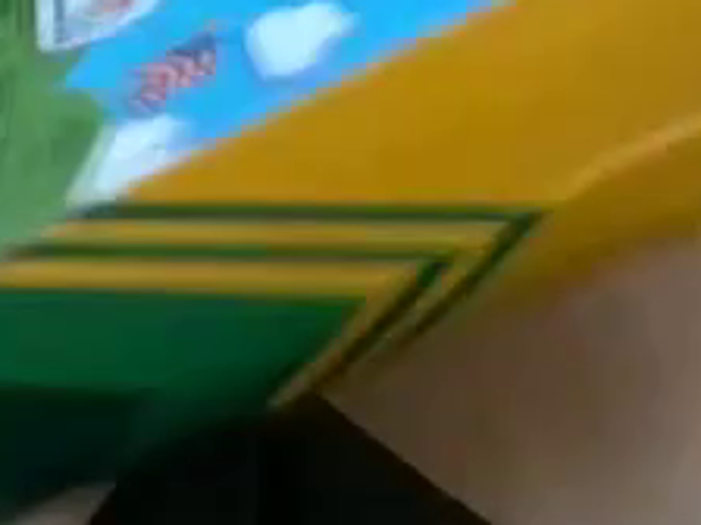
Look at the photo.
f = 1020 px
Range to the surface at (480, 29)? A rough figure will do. approx. 7 centimetres
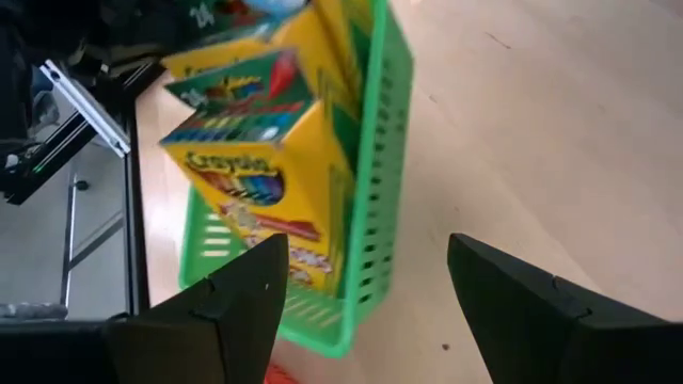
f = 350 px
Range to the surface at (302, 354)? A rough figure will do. approx. 24 centimetres
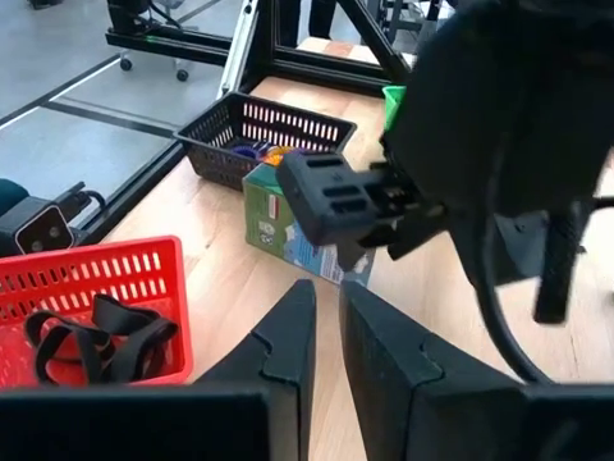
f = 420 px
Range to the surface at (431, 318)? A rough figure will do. approx. 33 centimetres
